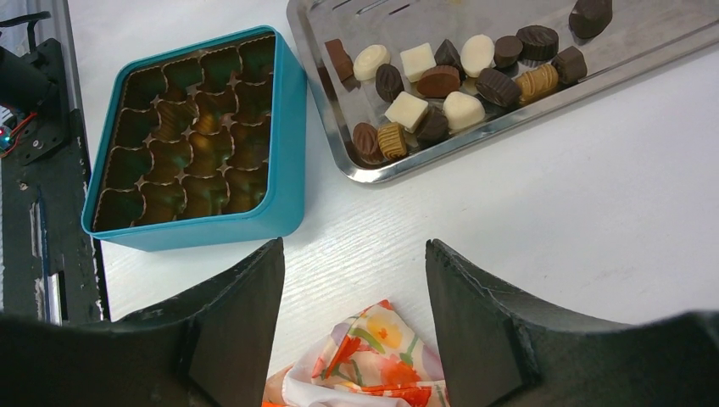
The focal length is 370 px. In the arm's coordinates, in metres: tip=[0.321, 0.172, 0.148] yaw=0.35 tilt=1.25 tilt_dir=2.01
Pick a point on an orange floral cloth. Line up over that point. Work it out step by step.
Orange floral cloth: pixel (372, 365)
Where the gripper would land: (402, 289)
Error right in the picture ≈ -0.021 m
Error up in the picture ≈ -0.053 m
Picture right, in the arm's axes = (cos(yaw), sin(yaw)) = (cos(0.35), sin(0.35)) = (0.939, 0.343)
Picture up, in the arm's axes = (-sin(yaw), cos(yaw)) = (-0.343, 0.939)
Move = error right * picture right + error up * picture up = -0.021 * (0.939, 0.343) + (-0.053) * (-0.343, 0.939) = (-0.002, -0.057) m
New position = tip + move = (0.321, 0.172) + (-0.002, -0.057) = (0.319, 0.115) m
Distance to move = sqrt((-0.002)^2 + (-0.057)^2) = 0.057 m
Already lined up (within 0.02 m)? 0.057 >= 0.02, so no
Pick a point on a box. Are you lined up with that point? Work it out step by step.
Box: pixel (212, 230)
Where the gripper would land: (402, 289)
Error right in the picture ≈ -0.145 m
Error up in the picture ≈ 0.046 m
Picture right, in the arm's axes = (cos(yaw), sin(yaw)) = (cos(0.35), sin(0.35)) = (0.939, 0.343)
Picture up, in the arm's axes = (-sin(yaw), cos(yaw)) = (-0.343, 0.939)
Move = error right * picture right + error up * picture up = -0.145 * (0.939, 0.343) + 0.046 * (-0.343, 0.939) = (-0.152, -0.007) m
New position = tip + move = (0.321, 0.172) + (-0.152, -0.007) = (0.169, 0.165) m
Distance to move = sqrt((-0.152)^2 + (-0.007)^2) = 0.152 m
Lined up (within 0.02 m)? 0.152 >= 0.02, so no
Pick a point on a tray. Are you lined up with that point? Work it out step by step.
Tray: pixel (644, 35)
Where the gripper would land: (402, 289)
Error right in the picture ≈ 0.202 m
Error up in the picture ≈ 0.190 m
Picture right, in the arm's axes = (cos(yaw), sin(yaw)) = (cos(0.35), sin(0.35)) = (0.939, 0.343)
Picture up, in the arm's axes = (-sin(yaw), cos(yaw)) = (-0.343, 0.939)
Move = error right * picture right + error up * picture up = 0.202 * (0.939, 0.343) + 0.190 * (-0.343, 0.939) = (0.125, 0.248) m
New position = tip + move = (0.321, 0.172) + (0.125, 0.248) = (0.446, 0.420) m
Distance to move = sqrt(0.125^2 + 0.248^2) = 0.278 m
Lined up (within 0.02 m)? 0.278 >= 0.02, so no
